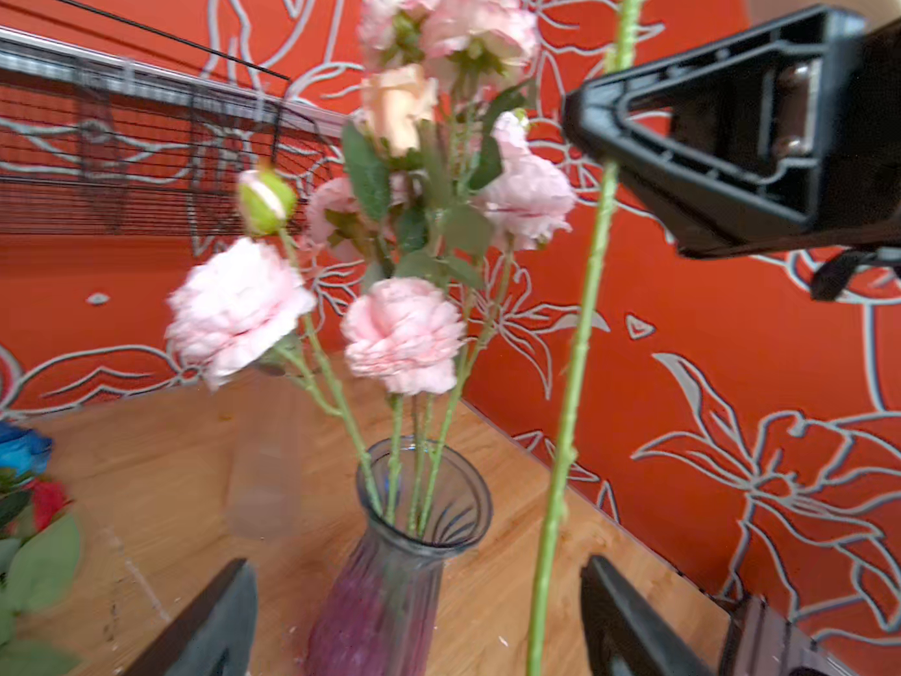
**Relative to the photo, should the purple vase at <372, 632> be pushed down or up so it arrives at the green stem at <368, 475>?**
up

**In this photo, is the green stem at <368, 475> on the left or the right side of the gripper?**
left

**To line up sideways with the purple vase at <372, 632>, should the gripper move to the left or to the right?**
left

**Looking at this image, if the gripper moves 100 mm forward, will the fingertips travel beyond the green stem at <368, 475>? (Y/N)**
N

